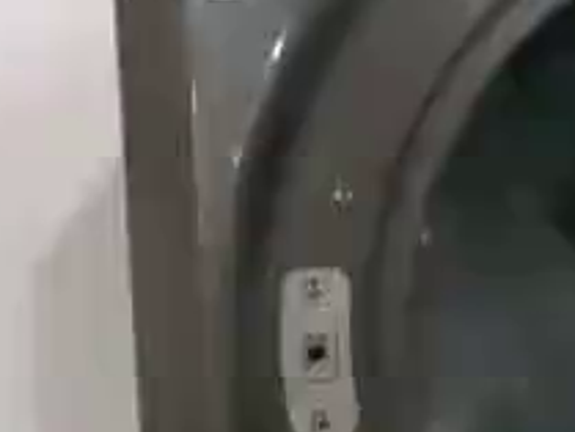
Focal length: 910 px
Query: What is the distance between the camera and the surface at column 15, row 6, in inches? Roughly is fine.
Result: ~8 inches.
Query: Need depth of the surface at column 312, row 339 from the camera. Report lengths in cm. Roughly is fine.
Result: ~7 centimetres.
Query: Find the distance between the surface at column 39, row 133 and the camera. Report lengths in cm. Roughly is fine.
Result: ~19 centimetres.
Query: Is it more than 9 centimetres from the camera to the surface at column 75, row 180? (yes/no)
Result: Yes.
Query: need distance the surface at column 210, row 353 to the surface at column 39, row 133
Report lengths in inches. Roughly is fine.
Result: ~5 inches.
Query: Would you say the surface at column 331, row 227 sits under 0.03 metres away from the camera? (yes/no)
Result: No.
